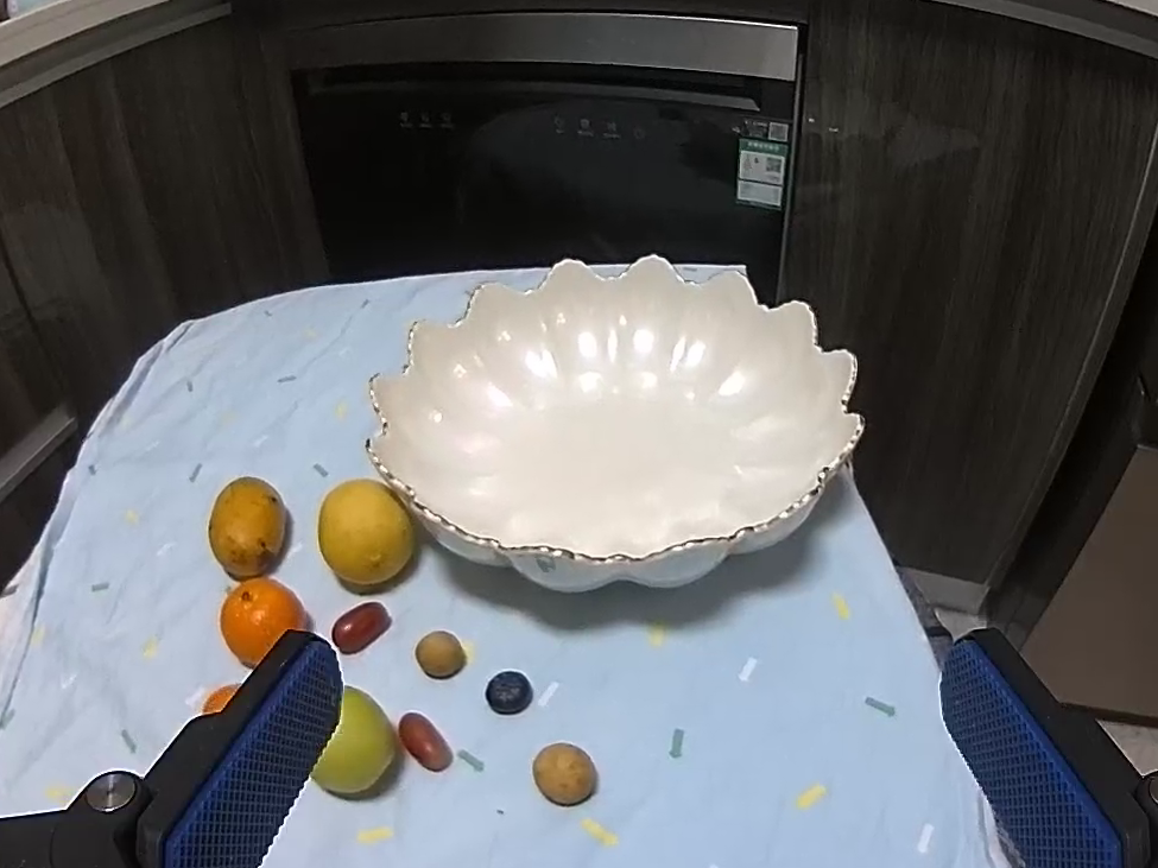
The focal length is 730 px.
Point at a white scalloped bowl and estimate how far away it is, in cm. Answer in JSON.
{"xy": [645, 425], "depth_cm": 47.8}
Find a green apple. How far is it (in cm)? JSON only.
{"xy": [362, 747], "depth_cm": 27.1}
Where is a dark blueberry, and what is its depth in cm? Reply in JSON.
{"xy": [507, 694], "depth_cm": 32.1}
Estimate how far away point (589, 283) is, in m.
0.52
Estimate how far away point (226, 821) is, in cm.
6.8
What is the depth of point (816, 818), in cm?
27.6
